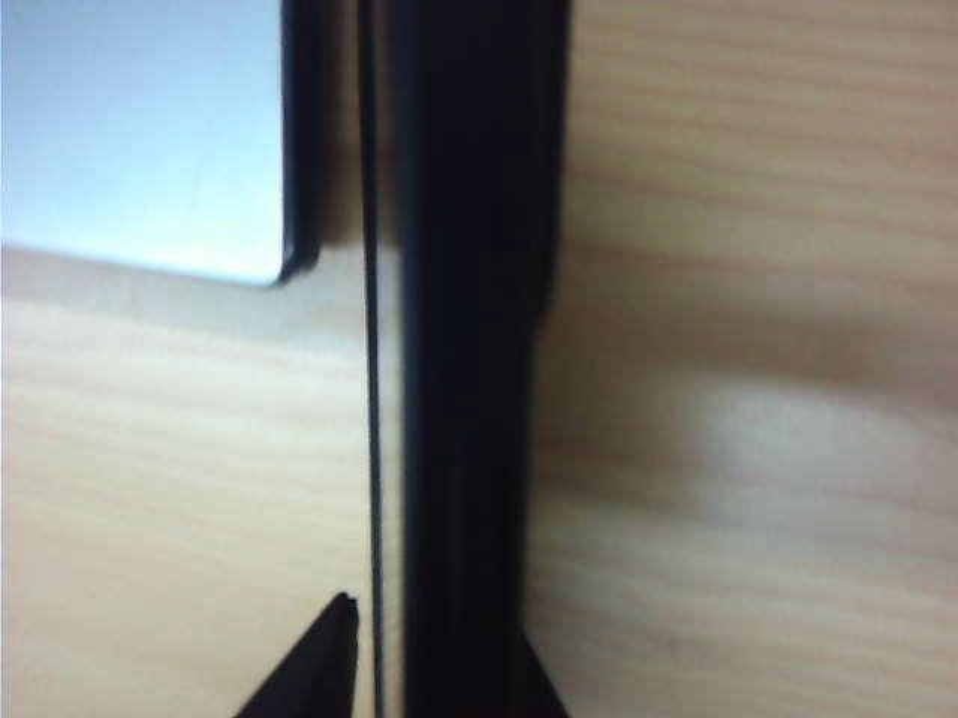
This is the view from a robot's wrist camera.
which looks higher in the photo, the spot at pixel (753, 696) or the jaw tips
The jaw tips.
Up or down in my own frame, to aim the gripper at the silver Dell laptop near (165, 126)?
Up.
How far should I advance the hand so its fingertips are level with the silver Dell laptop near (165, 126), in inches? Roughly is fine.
2 inches.
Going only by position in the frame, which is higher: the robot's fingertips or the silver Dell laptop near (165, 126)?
The silver Dell laptop near (165, 126).
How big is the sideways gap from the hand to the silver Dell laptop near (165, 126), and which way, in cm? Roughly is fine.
4 centimeters left.
